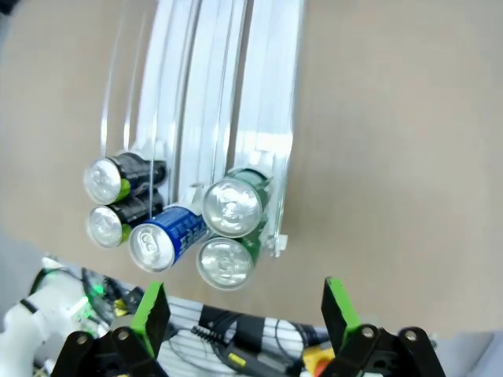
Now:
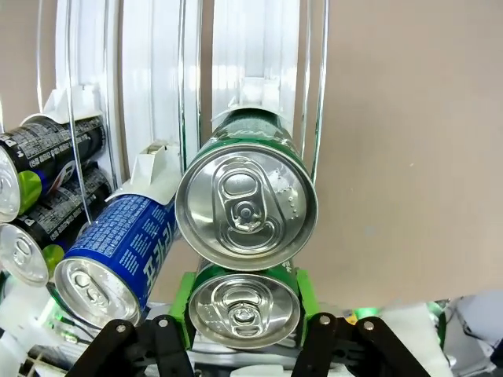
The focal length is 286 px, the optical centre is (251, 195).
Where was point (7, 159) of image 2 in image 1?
[116, 170]
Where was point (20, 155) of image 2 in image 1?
[123, 170]
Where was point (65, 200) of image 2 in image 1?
[138, 204]
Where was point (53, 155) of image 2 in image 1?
[137, 176]
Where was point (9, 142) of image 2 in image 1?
[117, 162]
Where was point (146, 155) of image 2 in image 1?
[191, 188]
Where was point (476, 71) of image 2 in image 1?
[423, 146]
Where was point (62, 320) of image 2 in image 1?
[89, 317]
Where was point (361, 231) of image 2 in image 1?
[328, 261]
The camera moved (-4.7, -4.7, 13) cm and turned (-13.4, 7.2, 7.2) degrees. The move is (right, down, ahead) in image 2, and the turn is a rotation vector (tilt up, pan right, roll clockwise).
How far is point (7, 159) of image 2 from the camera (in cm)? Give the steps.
Match in image 1: (116, 170)
Lens distortion: too large to triangulate
Depth ≈ 11.4 cm
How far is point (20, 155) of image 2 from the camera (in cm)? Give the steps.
Match in image 1: (123, 170)
Lens distortion: too large to triangulate
Depth ≈ 12.2 cm
